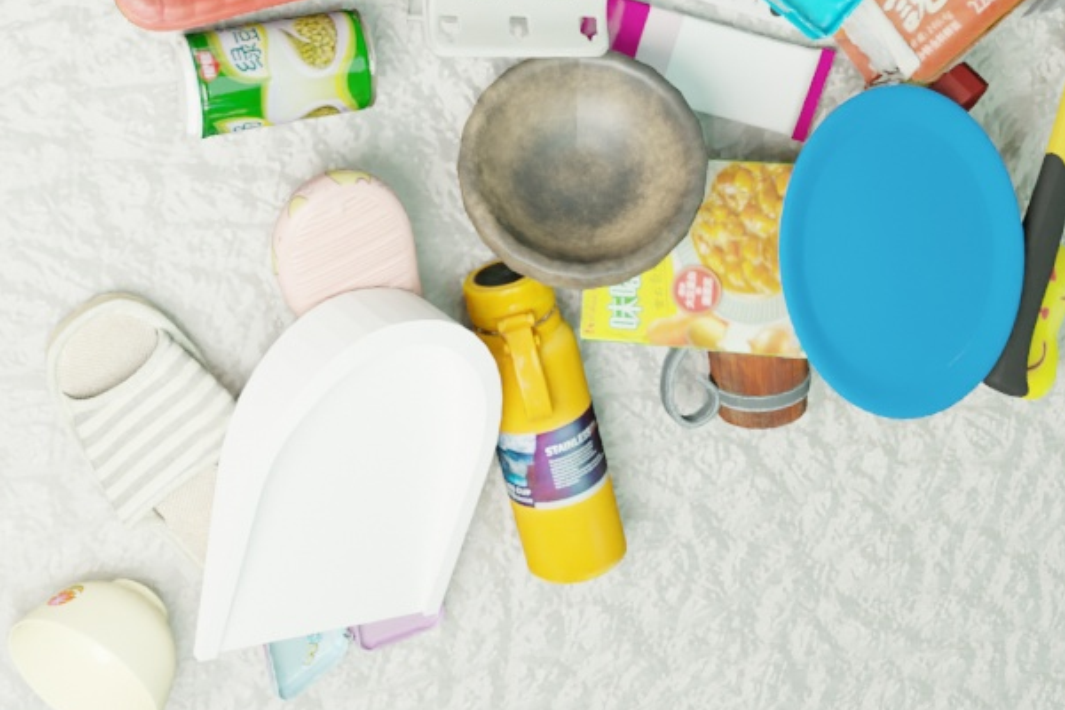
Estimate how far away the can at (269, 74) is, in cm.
103.9
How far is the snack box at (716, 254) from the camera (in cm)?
112.0
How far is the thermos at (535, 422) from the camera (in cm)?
114.9
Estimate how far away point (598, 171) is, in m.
1.047
